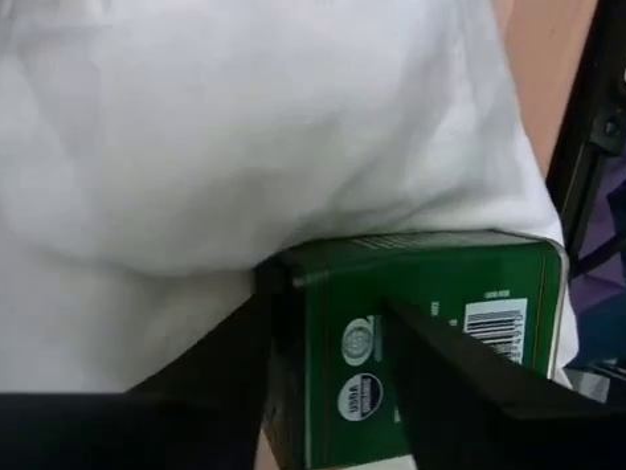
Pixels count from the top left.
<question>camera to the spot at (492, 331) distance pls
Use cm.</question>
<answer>approximately 11.6 centimeters</answer>
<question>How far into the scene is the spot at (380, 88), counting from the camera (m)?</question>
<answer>approximately 0.113 meters</answer>
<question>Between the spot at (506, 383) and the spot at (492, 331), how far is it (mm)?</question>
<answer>approximately 55 millimeters</answer>
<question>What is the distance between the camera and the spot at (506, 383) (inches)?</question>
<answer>approximately 2.5 inches</answer>
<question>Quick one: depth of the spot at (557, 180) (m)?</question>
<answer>approximately 0.195 meters</answer>
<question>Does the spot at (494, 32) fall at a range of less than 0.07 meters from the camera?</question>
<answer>no</answer>
